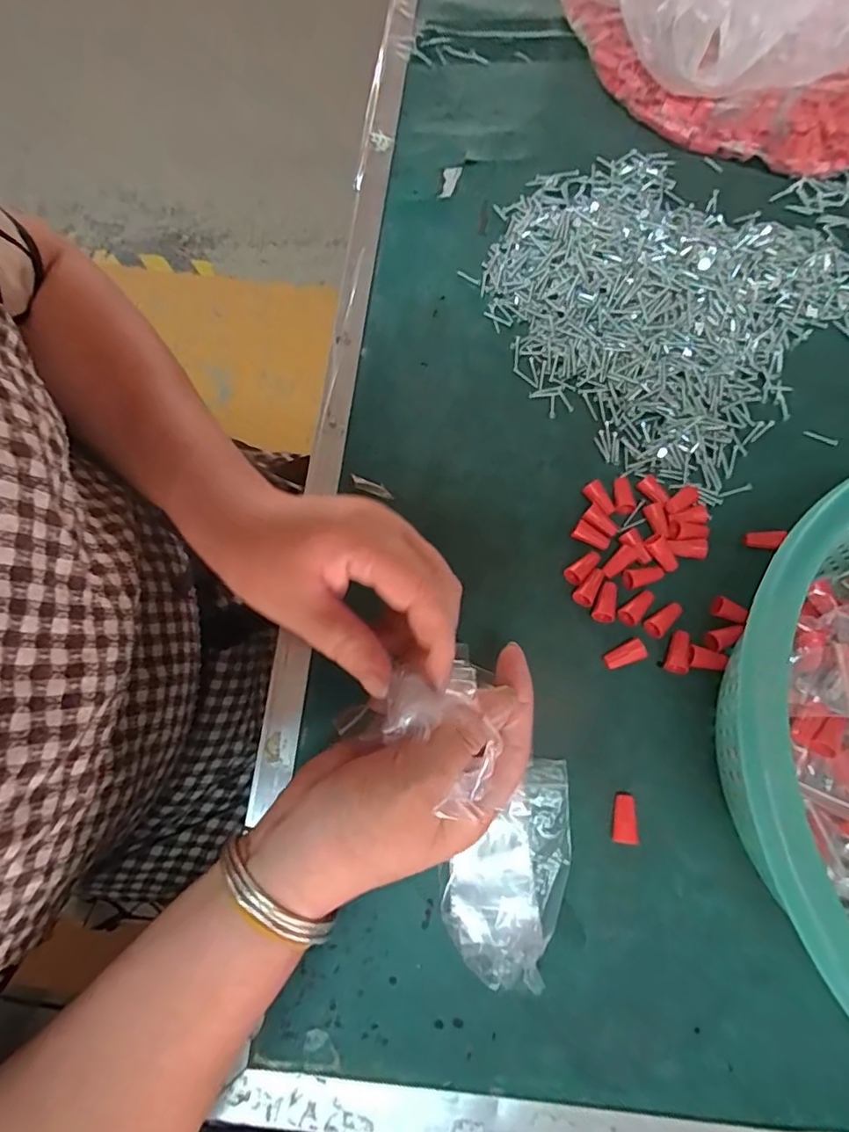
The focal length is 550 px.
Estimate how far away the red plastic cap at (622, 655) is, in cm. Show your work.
Edges: (604, 665), (644, 645)
Actual span ≈ 2.5 cm
Span in the image = sqrt((644 - 604)^2 + (665 - 645)^2) = 45 px
Depth = focal length * actual span / span in the image = 550 * 2.5 / 45 = 30.6 cm
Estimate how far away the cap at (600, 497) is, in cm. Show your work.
Edges: (588, 482), (608, 515)
Actual span ≈ 2.4 cm
Span in the image = sqrt((608 - 588)^2 + (515 - 482)^2) = 39 px
Depth = focal length * actual span / span in the image = 550 * 2.4 / 39 = 33.8 cm
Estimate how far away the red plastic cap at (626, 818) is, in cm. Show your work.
Edges: (624, 792), (624, 845)
Actual span ≈ 2.7 cm
Span in the image = 845 - 792 = 53 px
Depth = focal length * actual span / span in the image = 550 * 2.7 / 53 = 28.0 cm
